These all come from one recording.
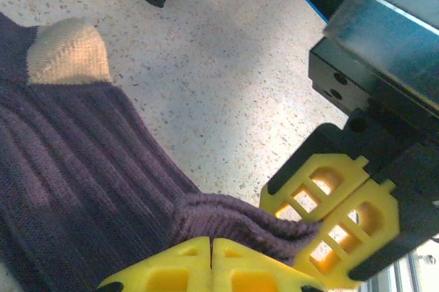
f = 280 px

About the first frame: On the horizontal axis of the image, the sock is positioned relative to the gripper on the left.
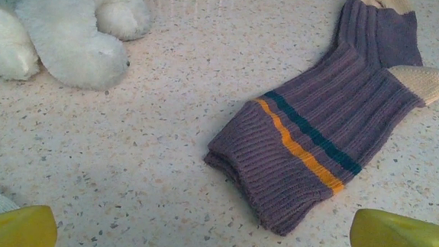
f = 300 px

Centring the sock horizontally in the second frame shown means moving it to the left.
